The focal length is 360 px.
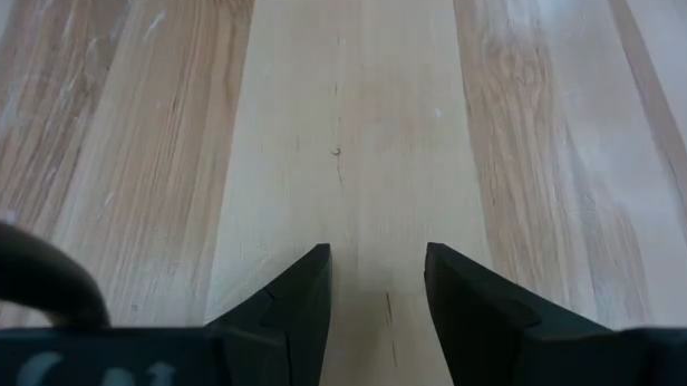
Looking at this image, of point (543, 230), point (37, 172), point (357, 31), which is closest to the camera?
point (37, 172)

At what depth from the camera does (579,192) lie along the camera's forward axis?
0.144 meters

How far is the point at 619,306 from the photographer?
12.9 cm

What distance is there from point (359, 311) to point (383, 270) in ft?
0.052

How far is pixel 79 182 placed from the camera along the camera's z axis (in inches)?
4.51

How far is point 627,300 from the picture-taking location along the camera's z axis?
130mm

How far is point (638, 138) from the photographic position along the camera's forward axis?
0.158 m

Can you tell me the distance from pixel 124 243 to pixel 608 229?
0.573 feet

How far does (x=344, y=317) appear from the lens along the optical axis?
0.116m

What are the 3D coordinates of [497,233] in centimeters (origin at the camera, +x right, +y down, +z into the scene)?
(5.8, 1.5, 13.3)

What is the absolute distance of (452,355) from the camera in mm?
84

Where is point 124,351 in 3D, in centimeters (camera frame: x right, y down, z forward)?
(-2.1, 1.5, 3.4)

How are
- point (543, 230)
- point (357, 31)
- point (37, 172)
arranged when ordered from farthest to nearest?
point (357, 31) → point (543, 230) → point (37, 172)

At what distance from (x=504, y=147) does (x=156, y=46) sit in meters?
0.142

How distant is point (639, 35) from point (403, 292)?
0.187 metres

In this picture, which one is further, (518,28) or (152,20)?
(518,28)

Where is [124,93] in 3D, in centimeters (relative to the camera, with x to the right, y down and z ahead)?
(-7.7, -3.5, 12.8)

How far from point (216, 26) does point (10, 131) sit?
0.256 feet

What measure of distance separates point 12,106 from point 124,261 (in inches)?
2.53

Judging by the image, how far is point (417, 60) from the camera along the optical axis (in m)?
0.156

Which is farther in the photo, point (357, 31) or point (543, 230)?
point (357, 31)

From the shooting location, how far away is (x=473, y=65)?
0.526ft

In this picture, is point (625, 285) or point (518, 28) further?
point (518, 28)
